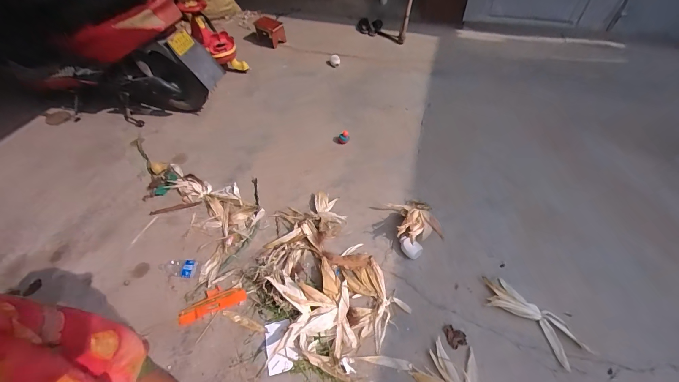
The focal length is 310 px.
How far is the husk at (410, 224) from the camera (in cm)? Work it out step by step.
Edges: (370, 207), (443, 238)
Actual size: about 38.7 cm
Size in pixels = sqrt((443 - 370)^2 + (238 - 207)^2) = 79 px
Distance = focal length * actual size / size in pixels = 310 * 38.7 / 79 = 151.9 cm
